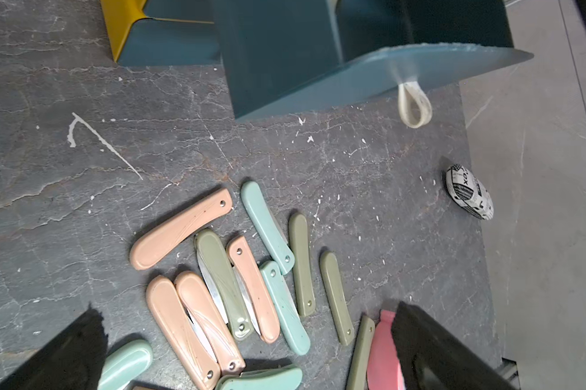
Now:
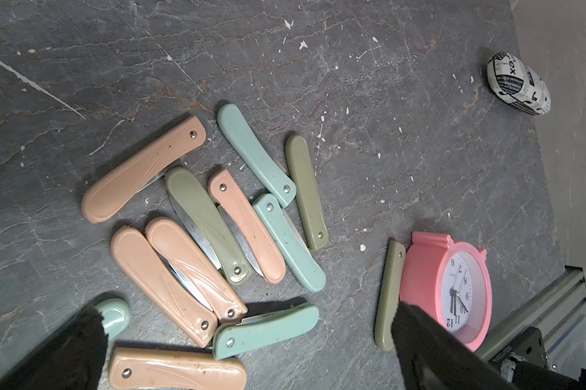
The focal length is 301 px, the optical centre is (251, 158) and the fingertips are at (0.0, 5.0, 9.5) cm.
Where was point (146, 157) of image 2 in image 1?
[186, 218]
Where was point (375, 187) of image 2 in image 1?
[354, 265]
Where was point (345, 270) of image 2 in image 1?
[325, 338]
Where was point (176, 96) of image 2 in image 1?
[212, 169]
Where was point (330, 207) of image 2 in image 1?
[318, 279]
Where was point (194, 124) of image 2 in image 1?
[224, 195]
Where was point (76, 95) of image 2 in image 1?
[139, 159]
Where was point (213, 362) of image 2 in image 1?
out of view
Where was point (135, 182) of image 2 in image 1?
[174, 238]
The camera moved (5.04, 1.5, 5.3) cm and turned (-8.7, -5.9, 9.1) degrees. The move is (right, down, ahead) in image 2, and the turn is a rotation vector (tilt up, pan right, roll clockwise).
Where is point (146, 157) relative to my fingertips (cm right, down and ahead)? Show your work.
Same point in image 1: (186, 218)
Lens distortion: small
Corrected for the turn = (186, 218) rotated by (8.7, 5.9, -9.1) degrees = (225, 178)
Parallax in x = 225 - 146 = 79 px
Pixels from centre = 225 - 251 = -26 px
Depth = (focal length · move right - pixels from centre · move ahead) / parallax = (301 · 5.04 - (-26) · 5.3) / 79 = (1517.04 - (-137.8)) / 79 = 1654.84 / 79 = 20.9 cm
Right of the camera = (x - centre x) · depth / focal length = (146 - 251) · 20.9 / 301 = -7.3 cm
Down from the camera = (y - centre y) · depth / focal length = (157 - 158) · 20.9 / 301 = -0.1 cm
Offset = (right, down, depth) - fingertips = (-7.3, -0.1, 20.9) - (0.0, 5.0, 9.5) = (-7.3, -5.1, 11.4) cm
Would closing now pinch that exact spot? no
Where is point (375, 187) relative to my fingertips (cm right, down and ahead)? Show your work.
Same point in image 1: (354, 265)
Lens distortion: small
Corrected for the turn = (354, 265) rotated by (8.7, 5.9, -9.1) degrees = (398, 200)
Parallax in x = 398 - 375 = 23 px
Pixels from centre = 398 - 251 = 147 px
Depth = (focal length · move right - pixels from centre · move ahead) / parallax = (301 · 5.04 - 147 · 5.3) / 23 = (1517.04 - 779.1) / 23 = 737.94 / 23 = 32.1 cm
Right of the camera ≈ 13.2 cm
Down from the camera ≈ 2.9 cm
Offset = (right, down, depth) - fingertips = (13.2, 2.9, 32.1) - (0.0, 5.0, 9.5) = (13.2, -2.1, 22.6) cm
Would closing now pinch that exact spot? no
